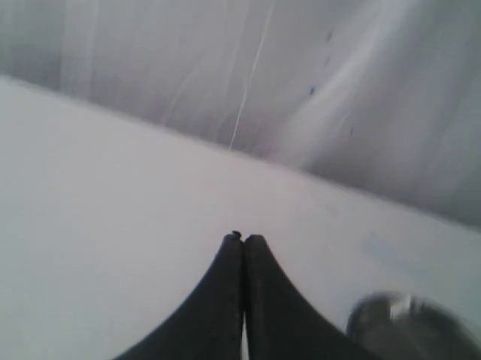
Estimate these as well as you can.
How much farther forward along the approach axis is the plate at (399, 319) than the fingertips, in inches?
The plate at (399, 319) is 10.8 in ahead.
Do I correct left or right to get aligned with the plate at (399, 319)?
Easy: right.
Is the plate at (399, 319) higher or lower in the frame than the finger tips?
The plate at (399, 319) is lower in the frame.
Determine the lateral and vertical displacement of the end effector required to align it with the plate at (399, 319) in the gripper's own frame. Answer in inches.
The gripper should go 7.9 in right and 11.0 in down.
